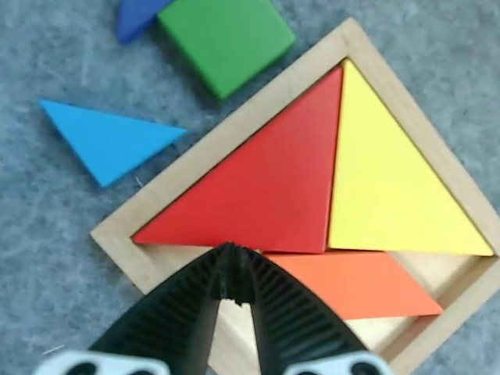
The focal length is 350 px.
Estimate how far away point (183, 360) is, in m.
0.077
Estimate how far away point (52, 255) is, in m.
0.125
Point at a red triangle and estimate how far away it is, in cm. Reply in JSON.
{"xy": [262, 192], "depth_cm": 12.5}
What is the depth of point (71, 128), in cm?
11.6
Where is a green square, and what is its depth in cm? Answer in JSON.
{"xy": [227, 35], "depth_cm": 12.3}
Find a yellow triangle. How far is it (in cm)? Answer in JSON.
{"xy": [394, 187], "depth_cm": 13.3}
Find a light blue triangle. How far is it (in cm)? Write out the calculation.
Location: (105, 139)
Opposite edges: (99, 183), (113, 114)
Size in the image = √((113 - 99)² + (183 - 114)²) = 70 px
True size ≈ 2.4 cm
Distance = focal length · true size / size in the image = 350 · 2.4 / 70 = 12.0 cm
